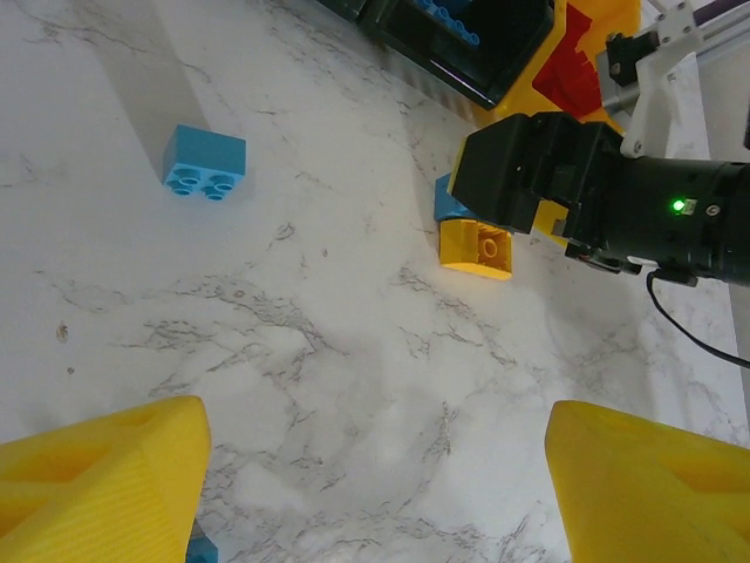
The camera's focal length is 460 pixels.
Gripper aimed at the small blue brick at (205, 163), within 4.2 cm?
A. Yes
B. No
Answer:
B. No
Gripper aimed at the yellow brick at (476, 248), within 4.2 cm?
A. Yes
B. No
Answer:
B. No
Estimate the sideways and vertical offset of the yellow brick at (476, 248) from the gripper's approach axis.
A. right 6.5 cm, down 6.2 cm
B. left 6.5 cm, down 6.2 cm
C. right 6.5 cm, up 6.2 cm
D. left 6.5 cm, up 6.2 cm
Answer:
A. right 6.5 cm, down 6.2 cm
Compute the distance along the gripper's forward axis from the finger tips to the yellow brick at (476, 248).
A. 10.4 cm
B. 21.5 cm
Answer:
B. 21.5 cm
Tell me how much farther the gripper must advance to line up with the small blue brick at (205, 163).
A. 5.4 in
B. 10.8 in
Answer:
A. 5.4 in
